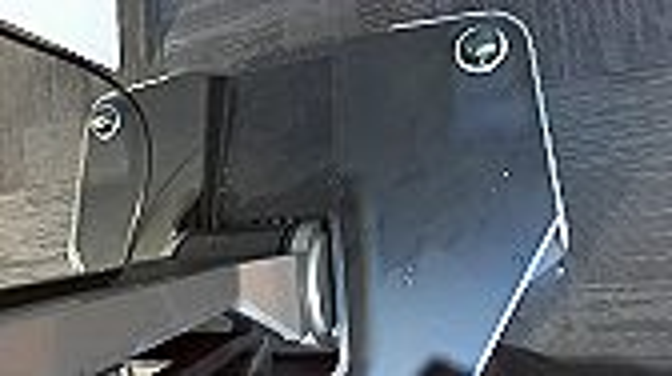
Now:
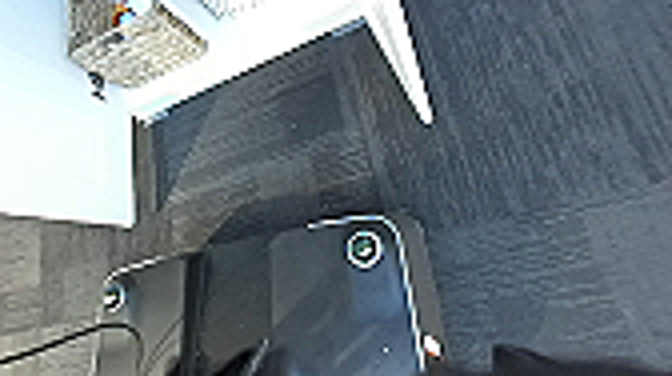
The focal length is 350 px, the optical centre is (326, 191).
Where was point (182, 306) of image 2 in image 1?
[202, 131]
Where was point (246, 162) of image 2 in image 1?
[268, 0]
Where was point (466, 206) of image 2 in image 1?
[551, 60]
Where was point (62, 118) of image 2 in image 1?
out of view
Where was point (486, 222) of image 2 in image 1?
[573, 80]
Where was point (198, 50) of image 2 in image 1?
out of view
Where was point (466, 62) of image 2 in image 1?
out of view
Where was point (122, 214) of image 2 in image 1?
[103, 49]
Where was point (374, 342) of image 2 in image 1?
[487, 164]
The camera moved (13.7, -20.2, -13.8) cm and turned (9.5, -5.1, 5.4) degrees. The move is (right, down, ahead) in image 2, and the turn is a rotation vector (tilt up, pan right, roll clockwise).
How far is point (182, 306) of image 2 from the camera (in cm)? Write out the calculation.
Same point in image 1: (202, 131)
Lens distortion: small
Without the rotation = (202, 131) rotated by (-9.5, 5.1, -5.4) degrees = (235, 200)
Shift in y = 200 - 306 = -106 px
Pixels from centre = 200 - 191 = 9 px
Depth = (focal length · move down - pixels from centre · move ahead) / shift = (350 · (-20.2) - 9 · (-13.8)) / (-106) = (-7070 - (-124.2)) / (-106) = -6945.8 / (-106) = 65.5 cm
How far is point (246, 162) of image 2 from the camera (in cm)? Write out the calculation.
Same point in image 1: (268, 0)
Lens distortion: small
Without the rotation = (268, 0) rotated by (-9.5, 5.1, -5.4) degrees = (289, 76)
Shift in y = 76 - 162 = -86 px
Pixels from centre = 76 - 191 = -115 px
Depth = (focal length · move down - pixels from centre · move ahead) / shift = (350 · (-20.2) - (-115) · (-13.8)) / (-86) = (-7070 - 1587) / (-86) = -8657 / (-86) = 100.7 cm
